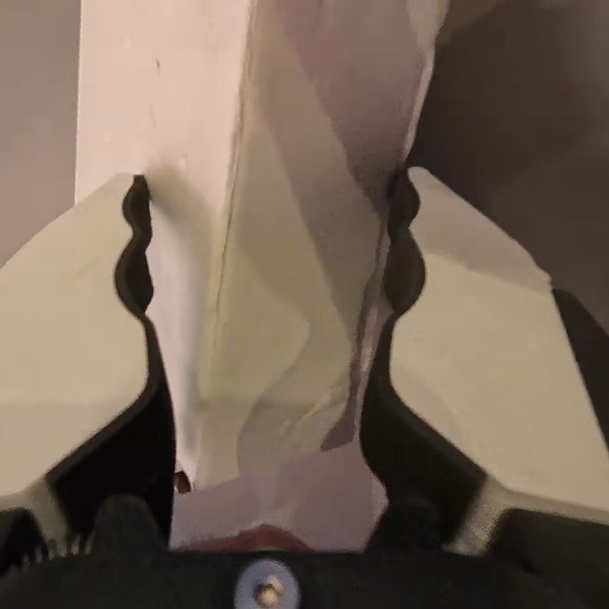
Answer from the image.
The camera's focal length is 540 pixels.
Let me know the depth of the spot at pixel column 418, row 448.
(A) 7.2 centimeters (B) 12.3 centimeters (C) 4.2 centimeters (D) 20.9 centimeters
A
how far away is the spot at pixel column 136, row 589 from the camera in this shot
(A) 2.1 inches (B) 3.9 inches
A
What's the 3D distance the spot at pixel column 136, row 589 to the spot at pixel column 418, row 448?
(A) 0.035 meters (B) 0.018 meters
A
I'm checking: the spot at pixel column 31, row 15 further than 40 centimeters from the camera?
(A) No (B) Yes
A
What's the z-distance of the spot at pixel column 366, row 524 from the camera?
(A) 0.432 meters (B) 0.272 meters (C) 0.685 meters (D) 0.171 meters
B
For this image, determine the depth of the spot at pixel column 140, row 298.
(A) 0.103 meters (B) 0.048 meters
A
